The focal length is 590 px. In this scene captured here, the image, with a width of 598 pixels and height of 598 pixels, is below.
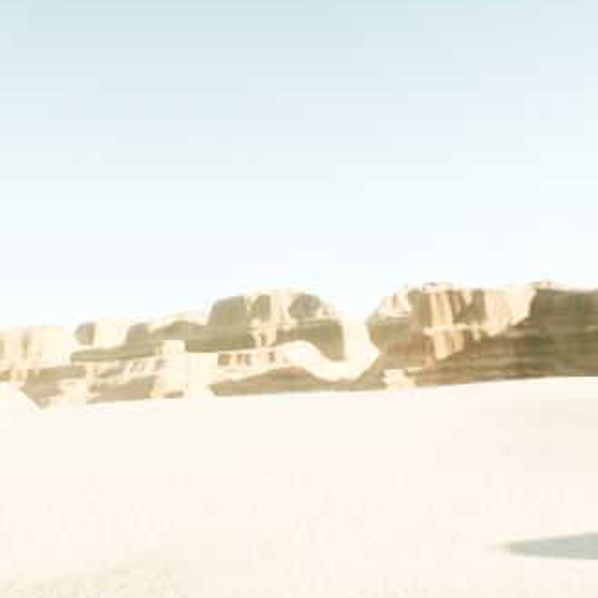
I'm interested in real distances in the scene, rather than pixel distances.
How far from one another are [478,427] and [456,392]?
4283 cm

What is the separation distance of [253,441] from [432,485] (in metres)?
16.8

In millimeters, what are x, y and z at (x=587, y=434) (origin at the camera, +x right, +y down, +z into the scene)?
(13196, 5963, 29425)

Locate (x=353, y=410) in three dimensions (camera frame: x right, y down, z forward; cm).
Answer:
(465, 968, 5594)

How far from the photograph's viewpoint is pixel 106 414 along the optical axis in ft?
255

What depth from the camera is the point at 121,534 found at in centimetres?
1508

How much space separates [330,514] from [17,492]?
40.9 ft

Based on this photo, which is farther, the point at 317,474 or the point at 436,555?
the point at 317,474

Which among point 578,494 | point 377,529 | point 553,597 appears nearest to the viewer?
point 553,597

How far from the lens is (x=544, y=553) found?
12.2 m

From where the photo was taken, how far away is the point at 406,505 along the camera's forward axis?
657 inches

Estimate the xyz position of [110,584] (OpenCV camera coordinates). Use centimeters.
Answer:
(-354, 514, 1151)

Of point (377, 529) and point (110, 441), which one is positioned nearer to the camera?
point (377, 529)

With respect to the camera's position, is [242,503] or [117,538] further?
[242,503]

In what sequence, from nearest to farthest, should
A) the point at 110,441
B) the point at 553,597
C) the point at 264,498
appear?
the point at 553,597 < the point at 264,498 < the point at 110,441

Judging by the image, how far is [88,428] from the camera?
52.6 m

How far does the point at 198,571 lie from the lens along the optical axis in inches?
473

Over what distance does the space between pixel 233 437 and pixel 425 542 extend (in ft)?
82.4

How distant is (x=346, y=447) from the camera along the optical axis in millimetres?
29699

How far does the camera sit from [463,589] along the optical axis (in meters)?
10.5

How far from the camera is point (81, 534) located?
15276 mm

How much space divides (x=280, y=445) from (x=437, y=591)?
2195 centimetres

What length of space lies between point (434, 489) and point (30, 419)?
2722 inches
